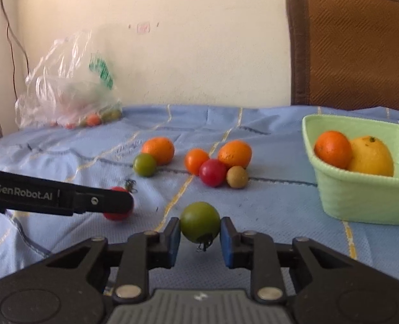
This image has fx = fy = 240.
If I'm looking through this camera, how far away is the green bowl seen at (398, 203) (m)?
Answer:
0.137m.
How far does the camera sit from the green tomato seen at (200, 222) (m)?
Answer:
0.134m.
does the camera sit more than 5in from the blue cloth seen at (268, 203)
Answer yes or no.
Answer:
Yes.
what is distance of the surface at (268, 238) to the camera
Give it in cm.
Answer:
9.1cm.
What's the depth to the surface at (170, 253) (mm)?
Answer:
92mm.
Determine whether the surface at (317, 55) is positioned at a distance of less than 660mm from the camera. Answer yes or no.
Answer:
Yes.
